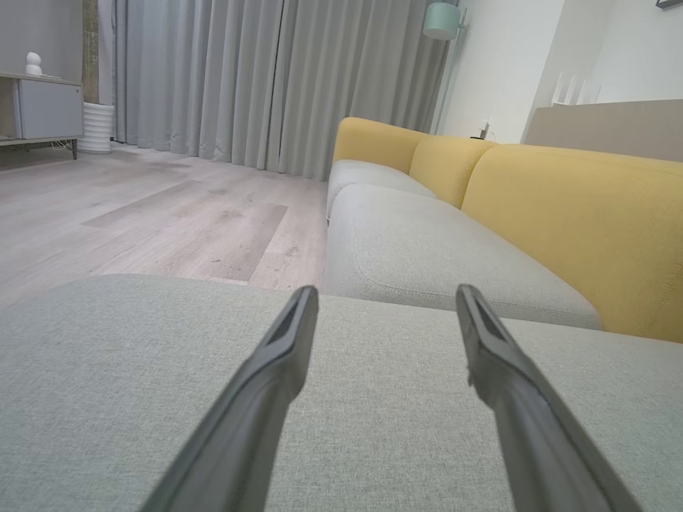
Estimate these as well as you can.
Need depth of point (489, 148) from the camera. 1541 millimetres.
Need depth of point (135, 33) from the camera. 3218 millimetres.
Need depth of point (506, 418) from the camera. 67 millimetres.
